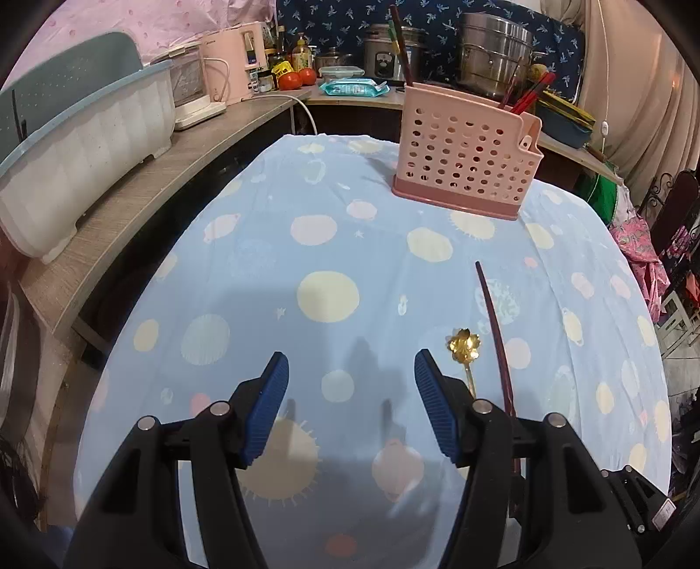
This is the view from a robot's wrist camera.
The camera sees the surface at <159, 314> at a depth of 0.21 metres.
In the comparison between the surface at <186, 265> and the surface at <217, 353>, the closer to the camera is the surface at <217, 353>.
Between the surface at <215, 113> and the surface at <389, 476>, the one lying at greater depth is the surface at <215, 113>.
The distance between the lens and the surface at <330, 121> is 0.78 metres.
